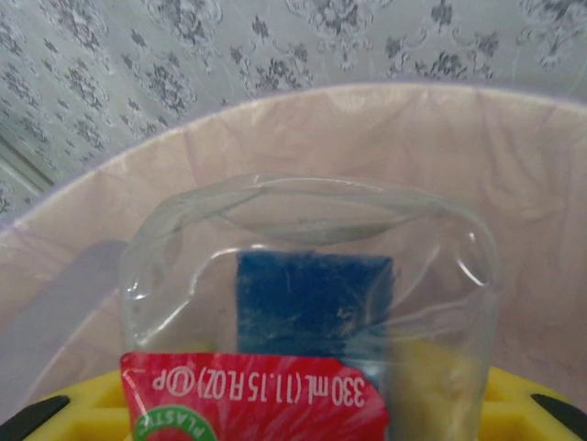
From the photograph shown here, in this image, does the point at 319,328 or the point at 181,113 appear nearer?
the point at 319,328

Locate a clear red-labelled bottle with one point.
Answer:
(307, 276)

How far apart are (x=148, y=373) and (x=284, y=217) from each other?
10.3cm

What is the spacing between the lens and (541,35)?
185 mm

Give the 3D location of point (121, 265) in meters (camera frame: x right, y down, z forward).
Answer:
(-0.078, 0.020, 0.160)

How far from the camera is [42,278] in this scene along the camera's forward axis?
14.1cm

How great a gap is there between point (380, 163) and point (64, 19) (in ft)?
1.03

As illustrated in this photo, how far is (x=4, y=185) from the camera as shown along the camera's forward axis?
55.1cm

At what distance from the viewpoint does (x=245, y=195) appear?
15.9 centimetres

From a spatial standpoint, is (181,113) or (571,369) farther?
(181,113)

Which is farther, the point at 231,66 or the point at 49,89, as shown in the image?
the point at 49,89

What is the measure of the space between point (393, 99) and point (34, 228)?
141mm

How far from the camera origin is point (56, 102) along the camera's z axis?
0.41 m

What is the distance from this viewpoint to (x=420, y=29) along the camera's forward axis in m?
0.20

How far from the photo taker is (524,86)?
0.683ft

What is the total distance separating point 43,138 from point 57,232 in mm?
459

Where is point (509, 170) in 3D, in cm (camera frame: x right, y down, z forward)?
(7.4, -1.7, 12.2)

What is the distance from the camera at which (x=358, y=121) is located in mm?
136
